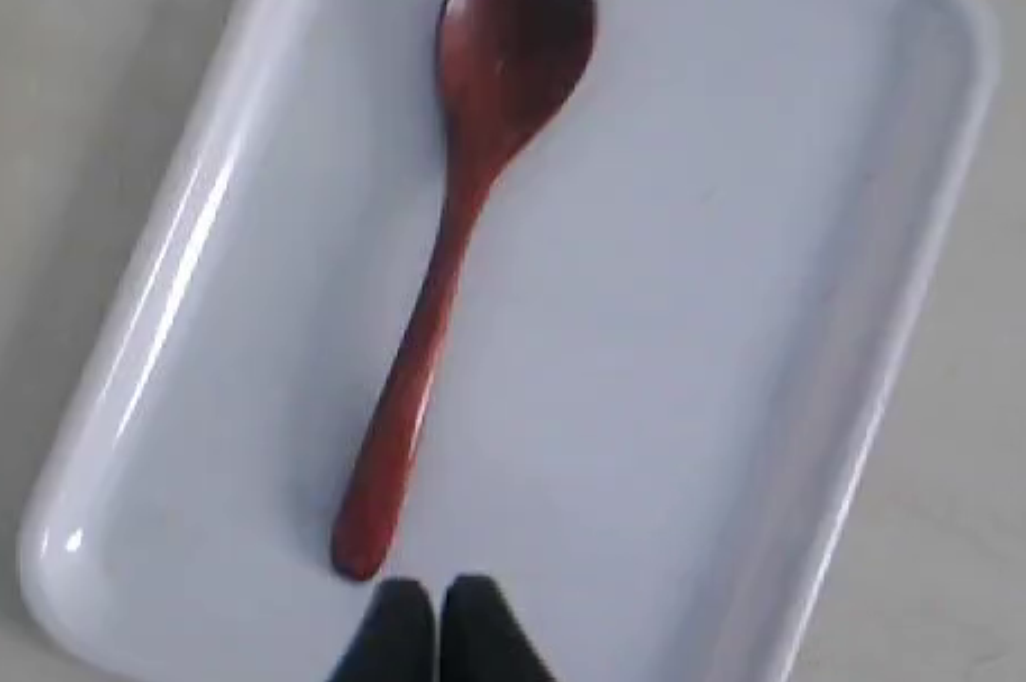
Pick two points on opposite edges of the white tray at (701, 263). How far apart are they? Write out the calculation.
Real size ≈ 20.2 cm
Opposite edges: (165, 188), (867, 438)
Size in the image = √((867 − 165)² + (438 − 188)²) = 745 px
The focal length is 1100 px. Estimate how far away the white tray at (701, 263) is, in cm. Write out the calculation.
Depth = focal length × real size / size in the image = 1100 × 20.2 / 745 = 29.8 cm
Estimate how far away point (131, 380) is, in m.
0.293
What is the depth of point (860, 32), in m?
0.320
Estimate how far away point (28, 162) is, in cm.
30.0
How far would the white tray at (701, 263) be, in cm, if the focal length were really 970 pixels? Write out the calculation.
Depth = focal length × real size / size in the image = 970 × 20.2 / 745 = 26.3 cm
